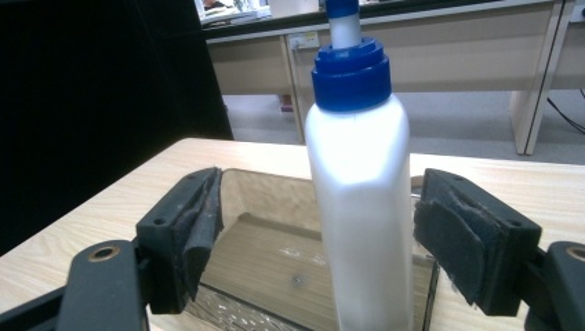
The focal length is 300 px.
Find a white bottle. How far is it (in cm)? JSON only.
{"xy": [356, 126], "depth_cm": 12.8}
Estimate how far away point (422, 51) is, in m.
1.328
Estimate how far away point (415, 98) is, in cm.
213.9
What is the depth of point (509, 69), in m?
1.229
